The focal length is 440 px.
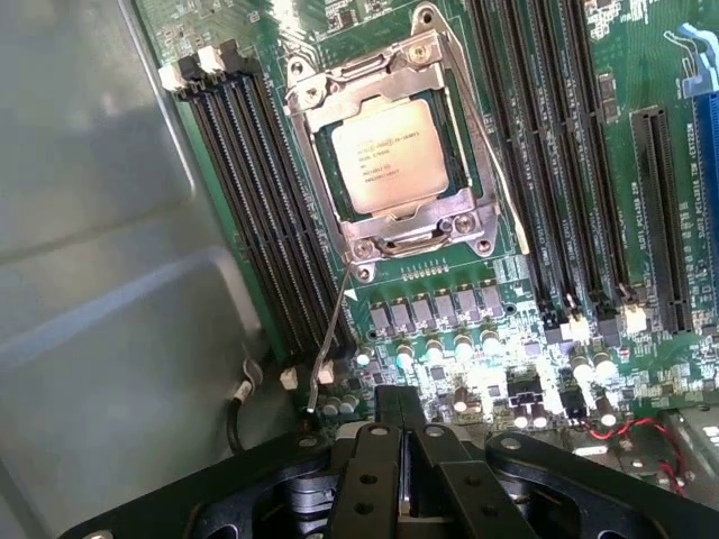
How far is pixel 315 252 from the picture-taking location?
20.7cm

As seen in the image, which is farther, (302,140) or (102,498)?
(302,140)

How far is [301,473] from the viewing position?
3.79 inches

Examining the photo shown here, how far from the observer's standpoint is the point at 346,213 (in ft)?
0.66

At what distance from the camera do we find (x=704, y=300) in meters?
0.18

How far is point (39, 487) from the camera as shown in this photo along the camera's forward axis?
0.395ft

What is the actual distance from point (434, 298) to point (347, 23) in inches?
4.80

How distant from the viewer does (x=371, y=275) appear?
207 millimetres

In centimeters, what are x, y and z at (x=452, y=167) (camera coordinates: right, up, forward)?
(3.8, 4.3, 18.0)

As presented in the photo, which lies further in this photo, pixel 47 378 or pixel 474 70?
pixel 474 70

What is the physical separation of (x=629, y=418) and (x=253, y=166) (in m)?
0.21

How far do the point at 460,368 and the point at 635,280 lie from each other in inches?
3.36

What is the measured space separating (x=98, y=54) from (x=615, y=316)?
0.23 metres

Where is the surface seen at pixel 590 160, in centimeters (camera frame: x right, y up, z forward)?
(8.9, 4.4, 16.9)

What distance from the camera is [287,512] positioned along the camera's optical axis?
0.10 m

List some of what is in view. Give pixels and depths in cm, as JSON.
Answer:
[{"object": "green board", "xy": [449, 298], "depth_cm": 19.7}]

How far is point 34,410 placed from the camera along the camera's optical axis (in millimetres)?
122
